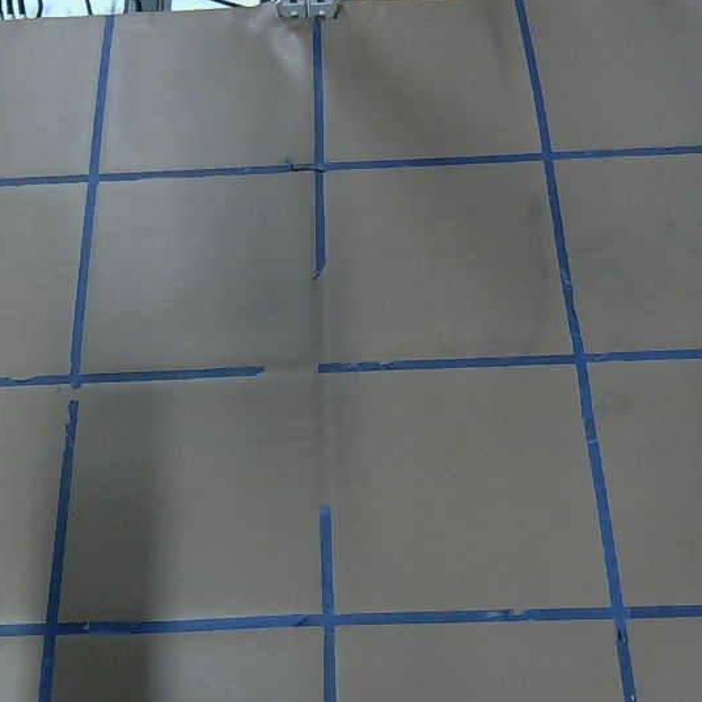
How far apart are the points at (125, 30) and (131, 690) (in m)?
0.748
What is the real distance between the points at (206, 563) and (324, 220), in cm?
37.4
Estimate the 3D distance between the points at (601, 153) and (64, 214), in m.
0.573
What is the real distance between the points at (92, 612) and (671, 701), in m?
0.490
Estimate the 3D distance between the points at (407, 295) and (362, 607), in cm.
31.0
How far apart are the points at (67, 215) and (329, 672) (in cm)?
54.5
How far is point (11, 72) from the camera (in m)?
1.062
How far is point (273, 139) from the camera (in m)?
0.999
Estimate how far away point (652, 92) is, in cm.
99.6
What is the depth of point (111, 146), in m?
1.005
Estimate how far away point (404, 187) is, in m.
0.961
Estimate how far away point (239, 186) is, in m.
0.980
